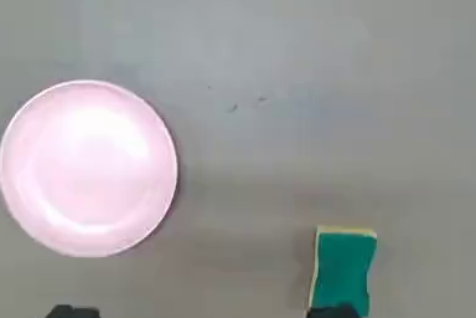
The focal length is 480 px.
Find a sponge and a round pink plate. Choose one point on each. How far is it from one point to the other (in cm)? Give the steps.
Sponge: pixel (341, 270), depth ≈ 55.5 cm
Round pink plate: pixel (88, 169), depth ≈ 55.5 cm
Offset across the image ≈ 31.5 cm
Depth offset = 55.5 - 55.5 = 0.0 cm
Total distance = √(offset across the image² + depth offset²) = √(31.5² + 0.0²) = 31.5 cm
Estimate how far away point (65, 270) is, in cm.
57.3
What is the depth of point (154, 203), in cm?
55.2
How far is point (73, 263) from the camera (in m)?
0.572
